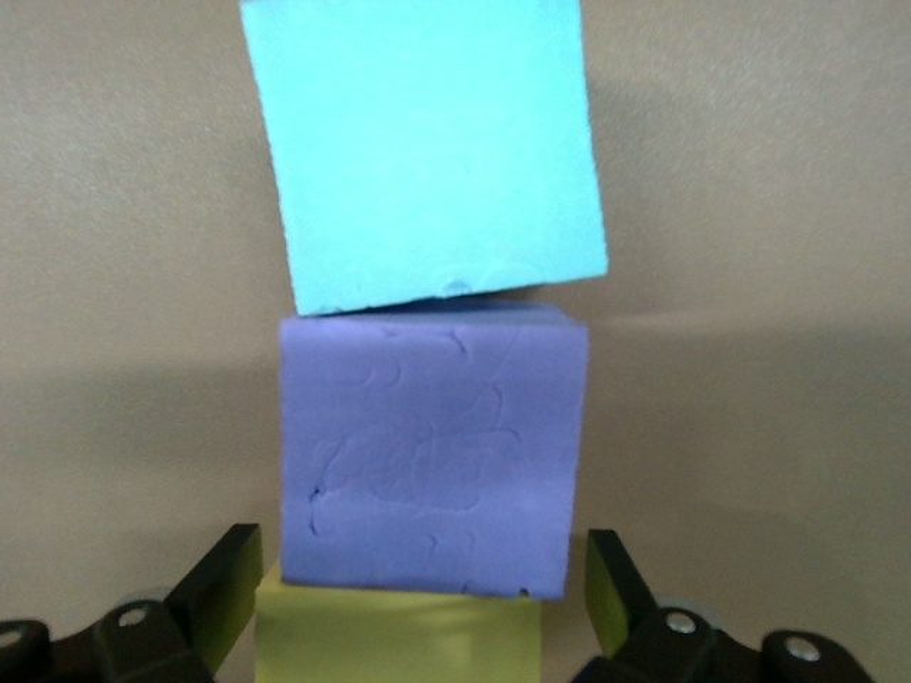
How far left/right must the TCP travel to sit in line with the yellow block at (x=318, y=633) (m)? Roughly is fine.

0.02 m left.

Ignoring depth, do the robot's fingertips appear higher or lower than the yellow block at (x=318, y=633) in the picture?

Higher.

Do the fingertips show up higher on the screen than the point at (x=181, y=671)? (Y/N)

Y.

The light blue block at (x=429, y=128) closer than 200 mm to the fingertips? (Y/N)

Y.

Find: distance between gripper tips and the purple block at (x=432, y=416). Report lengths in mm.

73 mm.

